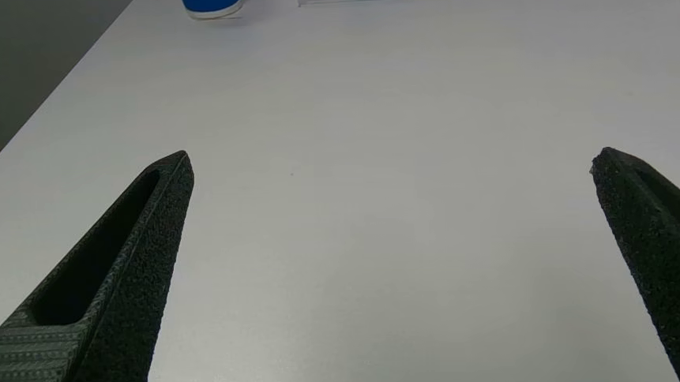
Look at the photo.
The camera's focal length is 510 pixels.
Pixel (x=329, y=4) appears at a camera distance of 0.52 m.
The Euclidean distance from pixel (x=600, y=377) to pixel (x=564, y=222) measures 0.09 m.
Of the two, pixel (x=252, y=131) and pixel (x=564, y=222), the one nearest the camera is pixel (x=564, y=222).
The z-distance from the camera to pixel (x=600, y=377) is 0.21 m.
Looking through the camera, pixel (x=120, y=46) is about 0.49 m away.
